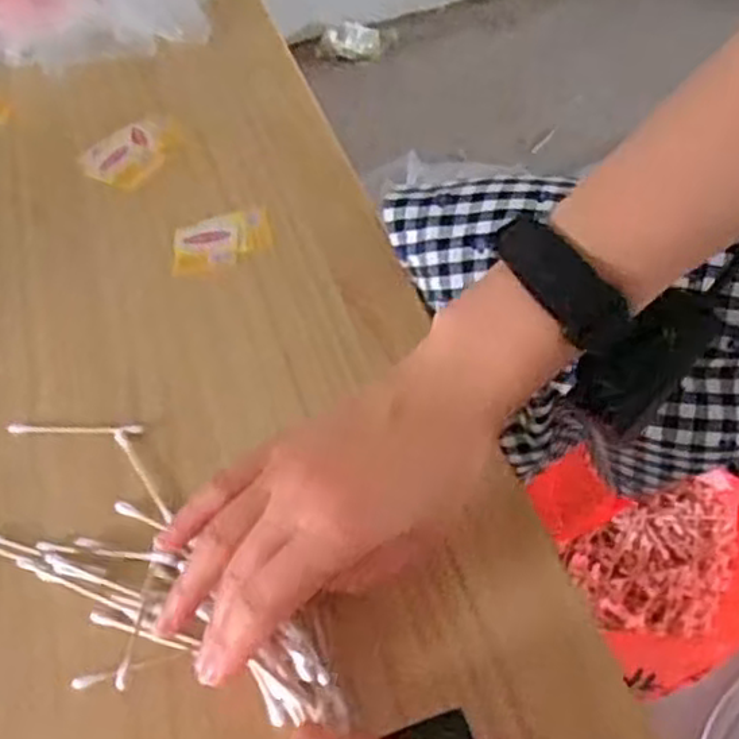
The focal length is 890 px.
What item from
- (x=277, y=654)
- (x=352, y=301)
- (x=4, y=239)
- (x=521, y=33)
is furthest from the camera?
(x=521, y=33)

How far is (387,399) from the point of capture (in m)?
0.357

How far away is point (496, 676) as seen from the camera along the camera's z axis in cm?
36.2

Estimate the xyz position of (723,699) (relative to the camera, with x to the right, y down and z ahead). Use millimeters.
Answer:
(354, 328, 845)

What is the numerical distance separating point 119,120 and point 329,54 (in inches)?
49.61

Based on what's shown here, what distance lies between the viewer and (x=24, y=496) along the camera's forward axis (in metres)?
0.454

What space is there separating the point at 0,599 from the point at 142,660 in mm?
81

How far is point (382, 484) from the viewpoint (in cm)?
33.8

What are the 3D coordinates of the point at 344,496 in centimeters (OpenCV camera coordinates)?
(-0.8, 4.8, 33.7)

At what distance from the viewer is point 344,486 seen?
339 millimetres

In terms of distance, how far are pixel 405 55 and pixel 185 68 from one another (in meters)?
1.183

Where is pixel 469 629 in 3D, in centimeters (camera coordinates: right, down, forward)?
(4.4, 11.0, 37.2)

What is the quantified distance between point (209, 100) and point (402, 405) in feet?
1.300

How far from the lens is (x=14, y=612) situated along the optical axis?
0.414 meters

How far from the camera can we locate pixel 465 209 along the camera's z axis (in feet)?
1.603

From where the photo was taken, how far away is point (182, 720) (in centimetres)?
36.7

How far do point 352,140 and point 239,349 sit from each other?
52.56 inches

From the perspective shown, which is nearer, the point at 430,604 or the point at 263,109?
the point at 430,604

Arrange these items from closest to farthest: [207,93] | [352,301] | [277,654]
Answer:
[277,654] → [352,301] → [207,93]

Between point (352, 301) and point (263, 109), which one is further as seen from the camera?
point (263, 109)

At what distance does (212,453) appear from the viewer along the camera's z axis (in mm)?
459

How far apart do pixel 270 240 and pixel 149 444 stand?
15.8cm

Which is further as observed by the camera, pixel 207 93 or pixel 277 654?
pixel 207 93
